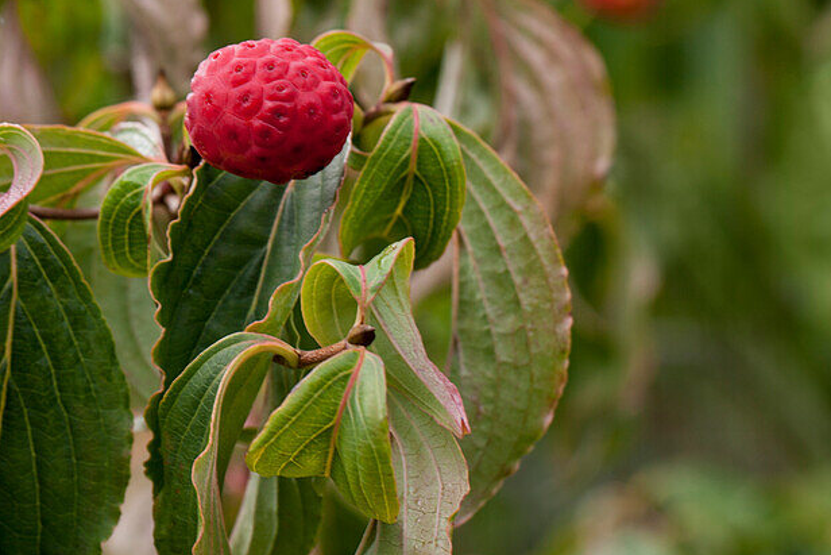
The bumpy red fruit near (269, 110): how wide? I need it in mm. About 19 millimetres
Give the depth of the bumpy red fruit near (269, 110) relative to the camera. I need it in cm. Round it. About 22 centimetres
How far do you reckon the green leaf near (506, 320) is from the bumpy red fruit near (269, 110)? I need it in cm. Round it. About 5 centimetres
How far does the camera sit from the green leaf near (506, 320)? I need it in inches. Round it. About 10 inches
